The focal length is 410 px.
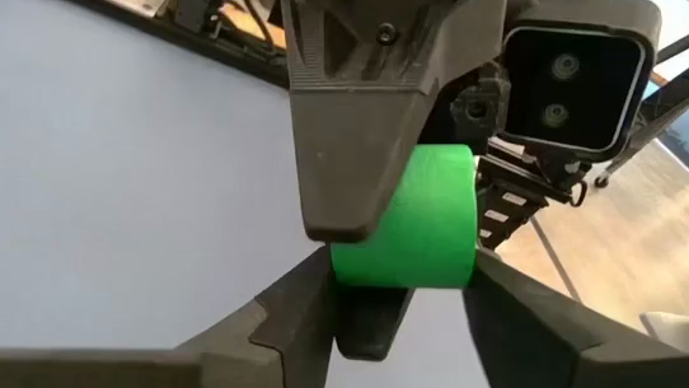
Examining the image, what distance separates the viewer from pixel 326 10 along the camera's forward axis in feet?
0.338

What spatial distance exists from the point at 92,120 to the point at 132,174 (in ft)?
0.202

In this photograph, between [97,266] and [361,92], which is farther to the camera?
[97,266]

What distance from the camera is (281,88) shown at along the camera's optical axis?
500 mm

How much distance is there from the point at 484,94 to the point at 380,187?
0.283 feet

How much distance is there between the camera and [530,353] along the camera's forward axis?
2.66 inches

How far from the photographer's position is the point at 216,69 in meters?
0.460

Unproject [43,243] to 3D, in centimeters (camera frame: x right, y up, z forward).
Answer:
(-17.6, -2.9, 24.5)

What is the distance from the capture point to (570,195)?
26.37 inches

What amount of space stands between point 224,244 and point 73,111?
159mm

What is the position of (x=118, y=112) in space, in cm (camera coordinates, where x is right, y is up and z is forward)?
(-18.6, 6.7, 34.4)

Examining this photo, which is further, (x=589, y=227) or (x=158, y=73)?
(x=589, y=227)

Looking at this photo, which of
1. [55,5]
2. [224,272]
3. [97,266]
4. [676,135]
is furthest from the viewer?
[676,135]

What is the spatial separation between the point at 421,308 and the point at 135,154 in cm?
26.5

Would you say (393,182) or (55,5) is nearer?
(393,182)

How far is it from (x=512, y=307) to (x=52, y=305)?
244 mm

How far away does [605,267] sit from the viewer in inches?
92.57

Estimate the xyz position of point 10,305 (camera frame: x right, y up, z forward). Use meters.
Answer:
(-0.172, -0.058, 0.215)

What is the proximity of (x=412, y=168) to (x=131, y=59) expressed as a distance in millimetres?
399

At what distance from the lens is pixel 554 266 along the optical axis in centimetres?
210.9

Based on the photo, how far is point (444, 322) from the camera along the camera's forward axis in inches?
14.08

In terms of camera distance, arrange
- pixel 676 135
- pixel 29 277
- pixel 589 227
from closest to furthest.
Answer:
pixel 29 277 → pixel 589 227 → pixel 676 135

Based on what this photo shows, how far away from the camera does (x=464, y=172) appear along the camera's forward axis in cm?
9.2
